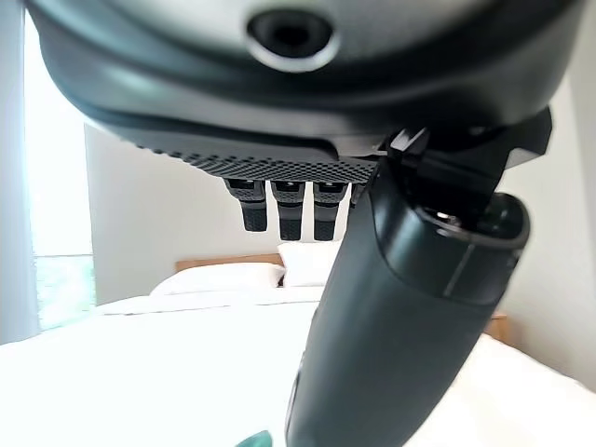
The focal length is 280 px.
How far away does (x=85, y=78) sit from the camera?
0.149 feet

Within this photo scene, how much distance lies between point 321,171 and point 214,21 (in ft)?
0.170

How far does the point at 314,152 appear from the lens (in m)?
0.065

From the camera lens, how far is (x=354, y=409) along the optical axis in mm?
75

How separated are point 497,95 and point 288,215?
0.157 m

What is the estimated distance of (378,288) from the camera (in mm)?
56

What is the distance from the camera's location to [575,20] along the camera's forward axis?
0.039m

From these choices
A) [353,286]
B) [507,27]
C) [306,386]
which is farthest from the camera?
[306,386]

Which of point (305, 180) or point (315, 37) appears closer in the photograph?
point (315, 37)

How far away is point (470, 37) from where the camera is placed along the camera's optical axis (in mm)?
39

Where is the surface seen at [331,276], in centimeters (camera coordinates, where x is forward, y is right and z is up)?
(7.2, 0.5, -1.1)

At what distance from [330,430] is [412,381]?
0.035 metres

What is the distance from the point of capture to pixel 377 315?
59 mm

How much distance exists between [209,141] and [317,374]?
66 mm

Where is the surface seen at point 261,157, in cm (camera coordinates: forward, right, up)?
(7.2, -1.3, 1.9)

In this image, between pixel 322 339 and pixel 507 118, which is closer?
pixel 507 118

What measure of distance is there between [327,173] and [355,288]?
0.043 m

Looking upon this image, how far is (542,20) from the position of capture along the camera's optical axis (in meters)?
0.037

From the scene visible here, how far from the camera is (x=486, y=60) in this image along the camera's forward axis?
0.041 m

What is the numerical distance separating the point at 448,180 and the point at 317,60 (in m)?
0.034

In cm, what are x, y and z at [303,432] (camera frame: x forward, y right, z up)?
(9.0, -0.3, -6.3)

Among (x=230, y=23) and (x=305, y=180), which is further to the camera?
(x=305, y=180)

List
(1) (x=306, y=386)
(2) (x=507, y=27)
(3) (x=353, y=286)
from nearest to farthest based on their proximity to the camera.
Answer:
(2) (x=507, y=27), (3) (x=353, y=286), (1) (x=306, y=386)
